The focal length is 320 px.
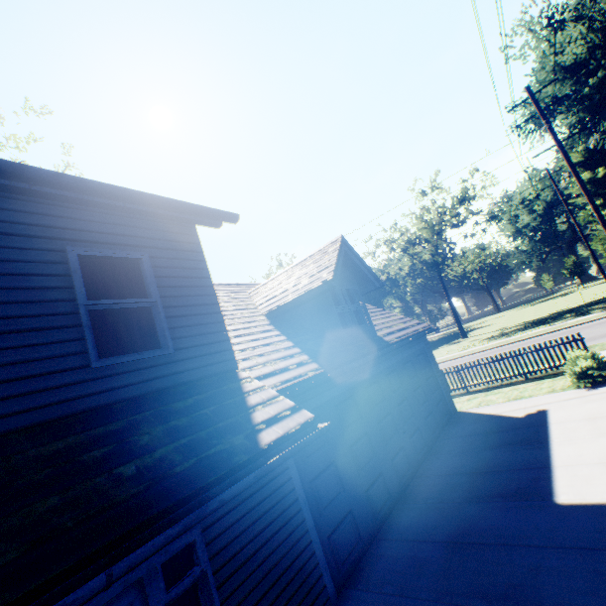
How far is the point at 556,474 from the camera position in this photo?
6.26 m

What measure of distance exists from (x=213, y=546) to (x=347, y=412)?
3934mm

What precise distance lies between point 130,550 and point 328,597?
4117mm

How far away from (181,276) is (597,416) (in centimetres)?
1049

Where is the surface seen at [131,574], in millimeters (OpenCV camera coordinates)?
(-1776, 2822, 3310)

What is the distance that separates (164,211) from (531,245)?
9143 centimetres

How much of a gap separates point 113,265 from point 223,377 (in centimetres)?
241

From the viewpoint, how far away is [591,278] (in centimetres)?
7080

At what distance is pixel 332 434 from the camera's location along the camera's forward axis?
657 cm

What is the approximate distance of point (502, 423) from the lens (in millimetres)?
9774

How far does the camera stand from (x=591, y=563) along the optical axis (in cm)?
413

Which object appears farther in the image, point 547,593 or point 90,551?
point 547,593

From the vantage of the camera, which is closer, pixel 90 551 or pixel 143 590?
pixel 90 551

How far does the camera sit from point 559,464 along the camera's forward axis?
655 cm

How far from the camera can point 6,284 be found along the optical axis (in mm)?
3490

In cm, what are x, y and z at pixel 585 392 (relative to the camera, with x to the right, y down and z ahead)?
(886, 281, 981)

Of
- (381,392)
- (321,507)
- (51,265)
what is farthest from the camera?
(381,392)

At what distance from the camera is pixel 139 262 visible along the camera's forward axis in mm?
4977

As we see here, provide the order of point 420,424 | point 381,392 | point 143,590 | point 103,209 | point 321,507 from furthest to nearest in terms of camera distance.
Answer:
point 420,424, point 381,392, point 321,507, point 103,209, point 143,590

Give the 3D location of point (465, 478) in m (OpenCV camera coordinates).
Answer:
(3.81, 4.11, 7.35)

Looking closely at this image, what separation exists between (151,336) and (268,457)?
8.65ft

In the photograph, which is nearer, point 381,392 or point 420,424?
point 381,392

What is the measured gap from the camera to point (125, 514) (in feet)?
8.35
